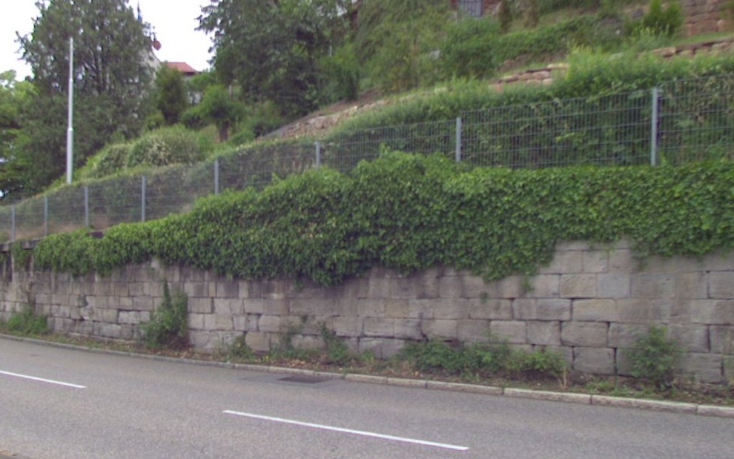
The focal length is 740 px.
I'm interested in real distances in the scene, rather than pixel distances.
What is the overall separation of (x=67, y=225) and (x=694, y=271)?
14.9 meters

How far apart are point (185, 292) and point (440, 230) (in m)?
5.94

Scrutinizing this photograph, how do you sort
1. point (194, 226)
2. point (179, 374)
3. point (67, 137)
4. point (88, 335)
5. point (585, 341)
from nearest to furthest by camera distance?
1. point (585, 341)
2. point (179, 374)
3. point (194, 226)
4. point (88, 335)
5. point (67, 137)

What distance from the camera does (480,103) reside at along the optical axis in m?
11.4

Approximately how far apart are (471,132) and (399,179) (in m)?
1.38

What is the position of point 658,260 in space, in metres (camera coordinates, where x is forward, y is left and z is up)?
(9.59, -3.42, -0.38)

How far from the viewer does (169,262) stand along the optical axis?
1458 cm

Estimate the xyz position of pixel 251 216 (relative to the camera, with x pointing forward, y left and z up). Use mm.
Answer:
(12814, 2019, 223)

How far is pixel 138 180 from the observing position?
16338 mm

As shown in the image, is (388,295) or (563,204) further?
(388,295)

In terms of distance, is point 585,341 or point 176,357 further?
point 176,357

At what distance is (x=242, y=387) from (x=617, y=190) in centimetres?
564

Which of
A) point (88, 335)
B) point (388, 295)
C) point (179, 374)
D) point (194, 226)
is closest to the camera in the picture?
point (388, 295)

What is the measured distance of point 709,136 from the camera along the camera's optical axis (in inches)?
390

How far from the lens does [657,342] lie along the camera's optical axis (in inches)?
369

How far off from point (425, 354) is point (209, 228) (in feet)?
15.5

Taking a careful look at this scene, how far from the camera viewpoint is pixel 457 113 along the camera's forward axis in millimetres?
11522

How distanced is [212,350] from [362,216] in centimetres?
446

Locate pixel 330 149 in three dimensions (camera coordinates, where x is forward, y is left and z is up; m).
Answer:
(12.90, 0.67, 1.34)

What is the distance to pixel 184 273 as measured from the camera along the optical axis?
14311 mm

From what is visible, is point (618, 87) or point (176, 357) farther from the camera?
point (176, 357)

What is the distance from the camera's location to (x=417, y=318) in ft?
36.7

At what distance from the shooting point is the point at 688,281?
369 inches
